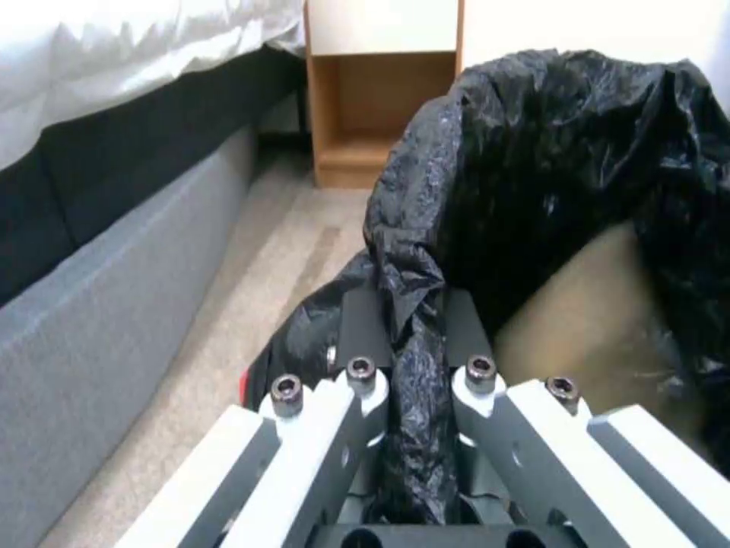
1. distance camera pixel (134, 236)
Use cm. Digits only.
49.3
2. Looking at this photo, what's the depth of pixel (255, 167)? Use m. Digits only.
1.238
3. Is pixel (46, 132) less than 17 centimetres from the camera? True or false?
false
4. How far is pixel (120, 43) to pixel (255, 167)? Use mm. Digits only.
844
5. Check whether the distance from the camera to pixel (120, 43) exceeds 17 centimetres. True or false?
true
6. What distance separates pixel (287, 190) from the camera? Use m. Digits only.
1.083
